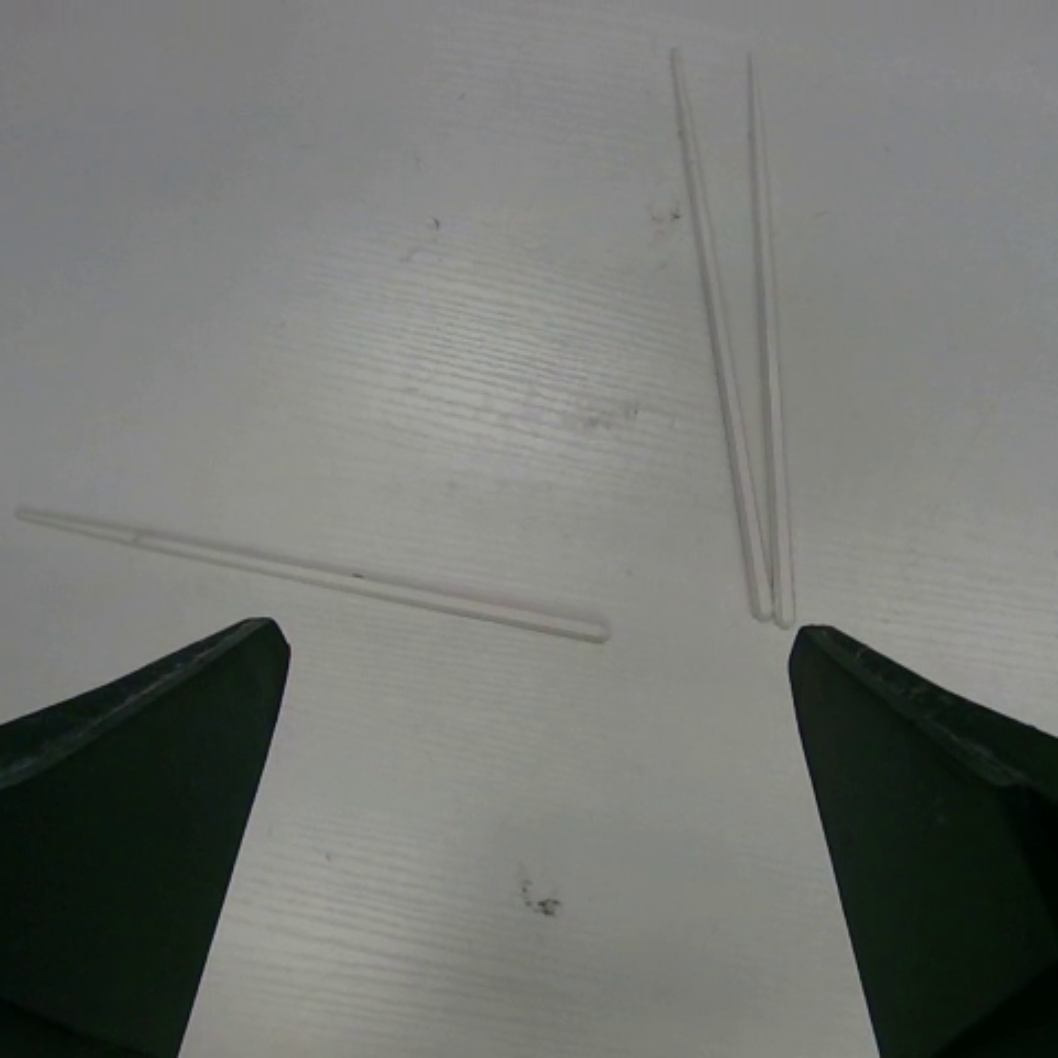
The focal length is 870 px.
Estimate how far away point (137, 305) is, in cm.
33.3
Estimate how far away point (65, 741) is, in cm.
9.0
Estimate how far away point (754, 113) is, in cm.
34.5
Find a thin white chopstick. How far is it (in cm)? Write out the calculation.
Pixel: (428, 596)
Edge pixels: (15, 515), (608, 632)
Apparent size = √((608 - 15)² + (632 - 515)²) = 604 px
Real size ≈ 23.1 cm
Depth = focal length · real size / apparent size = 870 · 23.1 / 604 = 33.3 cm
